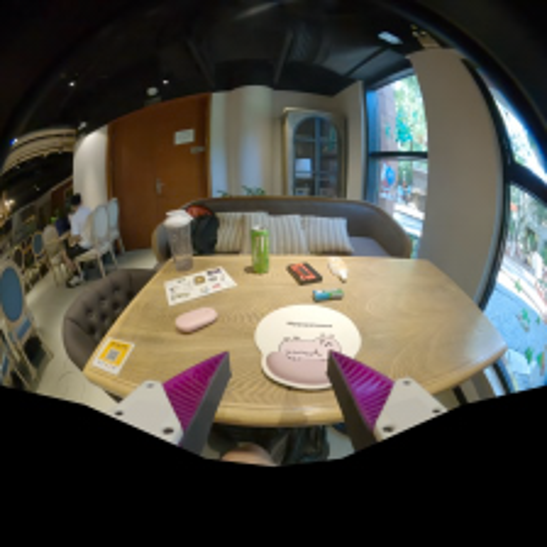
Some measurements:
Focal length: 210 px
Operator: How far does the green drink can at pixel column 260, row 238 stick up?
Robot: 14.6 cm.
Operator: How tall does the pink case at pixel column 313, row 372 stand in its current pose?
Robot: 1.6 cm.
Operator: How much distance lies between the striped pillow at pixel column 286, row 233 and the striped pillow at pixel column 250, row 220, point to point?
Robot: 29.4 cm.
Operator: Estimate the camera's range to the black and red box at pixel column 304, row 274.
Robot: 67.5 cm.
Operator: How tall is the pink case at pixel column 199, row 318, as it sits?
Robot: 1.8 cm.
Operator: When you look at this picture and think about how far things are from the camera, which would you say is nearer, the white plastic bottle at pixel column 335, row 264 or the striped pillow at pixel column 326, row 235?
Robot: The white plastic bottle.
